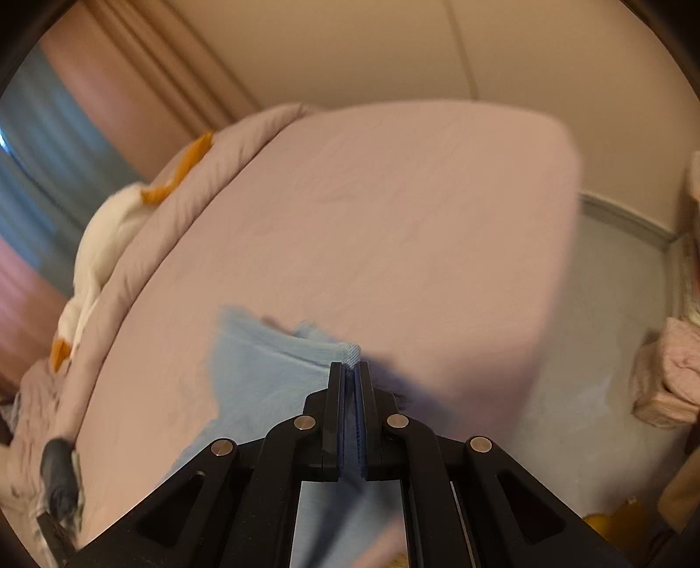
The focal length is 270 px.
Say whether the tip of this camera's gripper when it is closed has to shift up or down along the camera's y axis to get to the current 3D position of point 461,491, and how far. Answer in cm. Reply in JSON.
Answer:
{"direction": "down", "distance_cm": 1.9}

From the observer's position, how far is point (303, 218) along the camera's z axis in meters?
0.319

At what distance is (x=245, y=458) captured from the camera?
6.4 centimetres

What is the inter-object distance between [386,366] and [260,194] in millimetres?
382

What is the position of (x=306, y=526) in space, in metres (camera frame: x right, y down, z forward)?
(-0.029, 0.158, 0.136)

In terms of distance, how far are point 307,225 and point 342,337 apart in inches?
6.25

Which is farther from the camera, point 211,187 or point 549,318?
point 211,187

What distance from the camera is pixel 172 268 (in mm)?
478

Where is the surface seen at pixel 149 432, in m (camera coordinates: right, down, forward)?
(-0.275, 0.184, 0.264)

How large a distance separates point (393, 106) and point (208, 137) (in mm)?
597

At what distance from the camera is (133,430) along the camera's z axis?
285mm

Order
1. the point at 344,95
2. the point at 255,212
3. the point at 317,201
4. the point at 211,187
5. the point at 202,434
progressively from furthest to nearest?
1. the point at 344,95
2. the point at 211,187
3. the point at 255,212
4. the point at 317,201
5. the point at 202,434

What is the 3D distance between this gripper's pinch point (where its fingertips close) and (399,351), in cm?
6.3

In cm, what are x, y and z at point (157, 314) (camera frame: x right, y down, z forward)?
(-35.5, 2.8, 40.9)

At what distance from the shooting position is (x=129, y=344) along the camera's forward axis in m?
0.427

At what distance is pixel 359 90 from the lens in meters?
0.761

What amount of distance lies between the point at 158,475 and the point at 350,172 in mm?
469

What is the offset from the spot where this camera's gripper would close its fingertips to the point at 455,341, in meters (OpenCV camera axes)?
(0.070, -0.008, 0.038)

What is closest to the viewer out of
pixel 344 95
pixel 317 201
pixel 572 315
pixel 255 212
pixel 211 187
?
pixel 572 315

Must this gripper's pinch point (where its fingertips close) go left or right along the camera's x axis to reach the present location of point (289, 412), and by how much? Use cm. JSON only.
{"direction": "left", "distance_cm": 4.3}

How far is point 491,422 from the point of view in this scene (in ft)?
0.425

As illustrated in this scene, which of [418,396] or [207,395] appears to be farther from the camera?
[207,395]

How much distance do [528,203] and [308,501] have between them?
29.9 cm

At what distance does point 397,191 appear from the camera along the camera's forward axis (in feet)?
0.885

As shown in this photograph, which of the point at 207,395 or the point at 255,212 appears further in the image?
the point at 255,212

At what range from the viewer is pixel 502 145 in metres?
0.245

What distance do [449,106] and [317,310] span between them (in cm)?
39.5
